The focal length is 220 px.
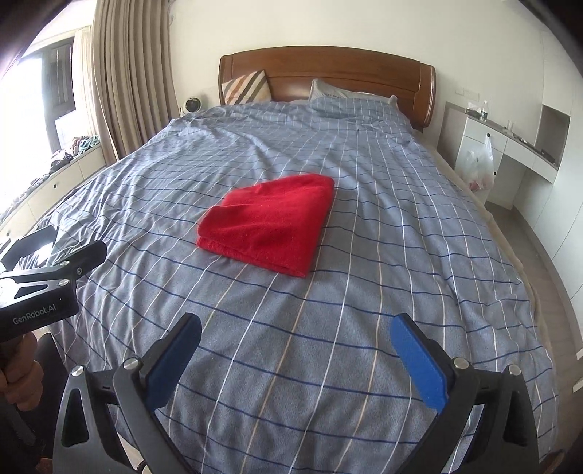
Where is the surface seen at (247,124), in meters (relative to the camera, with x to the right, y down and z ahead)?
(-0.250, -0.675, 1.044)

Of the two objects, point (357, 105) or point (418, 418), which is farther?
point (357, 105)

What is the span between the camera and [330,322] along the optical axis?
25.4 centimetres

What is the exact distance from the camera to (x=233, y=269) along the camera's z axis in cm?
31.5

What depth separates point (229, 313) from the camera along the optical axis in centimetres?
25.8

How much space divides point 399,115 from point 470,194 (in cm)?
88.3

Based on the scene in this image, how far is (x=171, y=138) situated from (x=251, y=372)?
1.200 meters

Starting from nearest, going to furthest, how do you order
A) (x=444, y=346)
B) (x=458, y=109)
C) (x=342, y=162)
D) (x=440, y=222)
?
(x=444, y=346) → (x=440, y=222) → (x=342, y=162) → (x=458, y=109)

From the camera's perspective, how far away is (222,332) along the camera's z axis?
0.238m

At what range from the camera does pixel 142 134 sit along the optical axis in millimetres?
1640

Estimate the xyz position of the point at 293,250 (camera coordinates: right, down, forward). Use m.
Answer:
(-0.001, 0.000, 0.307)

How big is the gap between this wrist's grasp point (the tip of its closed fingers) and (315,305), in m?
0.148

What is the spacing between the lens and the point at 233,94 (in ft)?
4.850

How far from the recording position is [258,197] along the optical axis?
0.417 m

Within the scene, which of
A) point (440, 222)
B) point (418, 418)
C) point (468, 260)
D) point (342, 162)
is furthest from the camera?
point (342, 162)

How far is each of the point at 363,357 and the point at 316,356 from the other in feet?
0.176

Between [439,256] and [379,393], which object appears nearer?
[379,393]

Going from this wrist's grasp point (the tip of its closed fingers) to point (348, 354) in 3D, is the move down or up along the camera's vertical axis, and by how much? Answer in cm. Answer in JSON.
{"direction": "down", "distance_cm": 7.8}

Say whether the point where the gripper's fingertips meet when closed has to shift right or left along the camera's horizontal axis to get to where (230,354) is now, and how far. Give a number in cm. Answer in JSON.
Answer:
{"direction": "left", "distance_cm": 7.1}

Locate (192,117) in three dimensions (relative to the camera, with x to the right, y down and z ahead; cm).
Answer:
(-63.3, -82.2, 110.8)

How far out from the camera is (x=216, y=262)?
1.059 feet

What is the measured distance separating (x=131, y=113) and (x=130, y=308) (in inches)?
86.61

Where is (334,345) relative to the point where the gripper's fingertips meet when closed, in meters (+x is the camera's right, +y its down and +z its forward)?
(0.043, 0.069, 0.104)

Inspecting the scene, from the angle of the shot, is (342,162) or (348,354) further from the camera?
(342,162)

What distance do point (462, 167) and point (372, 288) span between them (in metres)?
1.569

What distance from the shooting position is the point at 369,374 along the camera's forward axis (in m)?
0.205

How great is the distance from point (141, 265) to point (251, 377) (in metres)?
0.263
